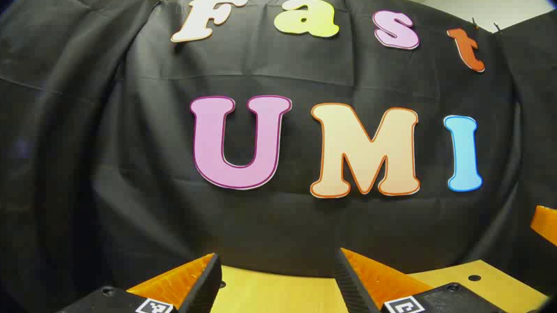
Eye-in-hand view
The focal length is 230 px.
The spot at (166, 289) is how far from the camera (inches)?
The estimated depth of the spot at (166, 289) from the camera is 3.3 in.
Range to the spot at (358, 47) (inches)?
Measured from the camera, the spot at (358, 47) is 26.1 in away.
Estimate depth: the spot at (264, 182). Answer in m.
From the viewpoint of this photo, the spot at (264, 182) is 0.617 m away.
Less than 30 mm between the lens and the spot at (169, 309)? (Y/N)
N
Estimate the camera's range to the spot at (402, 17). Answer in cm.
In this image, the depth of the spot at (402, 17) is roughly 65.3 cm.
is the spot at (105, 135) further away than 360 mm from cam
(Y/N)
Y
